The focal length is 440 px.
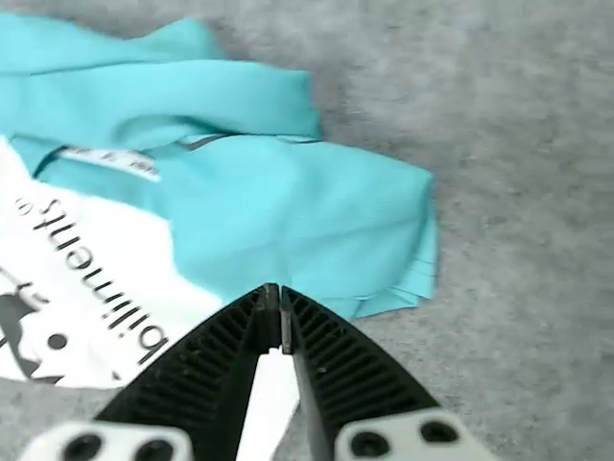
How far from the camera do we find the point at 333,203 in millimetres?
193

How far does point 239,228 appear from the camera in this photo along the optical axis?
190 mm

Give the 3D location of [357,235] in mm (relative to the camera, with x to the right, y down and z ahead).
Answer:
(29, 5, 202)

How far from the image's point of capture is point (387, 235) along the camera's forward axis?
8.17 inches

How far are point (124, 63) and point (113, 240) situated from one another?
8.9cm

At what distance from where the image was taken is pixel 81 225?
0.749ft

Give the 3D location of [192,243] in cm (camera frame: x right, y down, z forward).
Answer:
(-4.5, 0.8, 19.2)

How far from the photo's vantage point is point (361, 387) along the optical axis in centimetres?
8.7

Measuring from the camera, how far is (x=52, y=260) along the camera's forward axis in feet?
0.731

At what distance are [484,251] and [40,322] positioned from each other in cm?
24.4

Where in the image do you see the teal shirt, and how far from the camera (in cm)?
(289, 220), 19.1 cm

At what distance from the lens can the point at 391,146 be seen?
0.244m

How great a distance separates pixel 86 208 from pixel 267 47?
12.9 cm

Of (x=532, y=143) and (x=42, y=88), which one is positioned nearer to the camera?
(x=42, y=88)

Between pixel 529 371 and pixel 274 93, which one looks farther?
pixel 529 371

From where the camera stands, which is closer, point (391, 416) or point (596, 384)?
point (391, 416)

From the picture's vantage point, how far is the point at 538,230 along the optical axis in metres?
0.247
